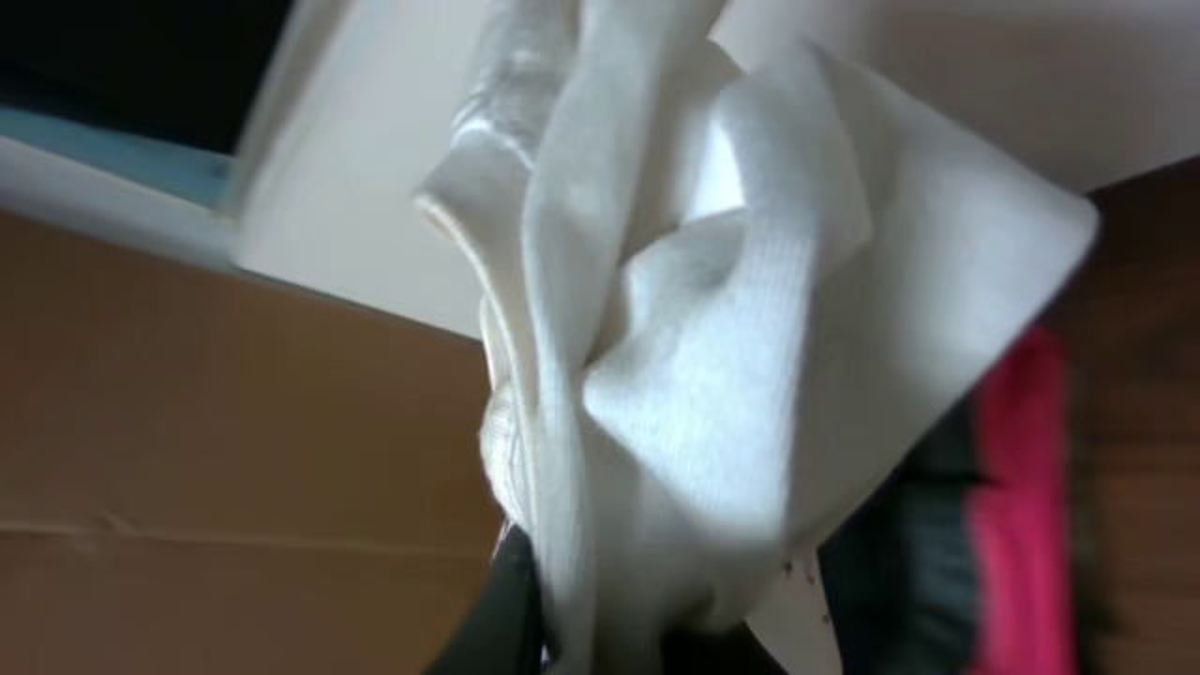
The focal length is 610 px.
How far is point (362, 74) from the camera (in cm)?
34.4
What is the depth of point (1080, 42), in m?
0.258
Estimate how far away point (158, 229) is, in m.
0.482
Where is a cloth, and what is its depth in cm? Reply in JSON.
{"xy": [769, 255], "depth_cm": 8.1}
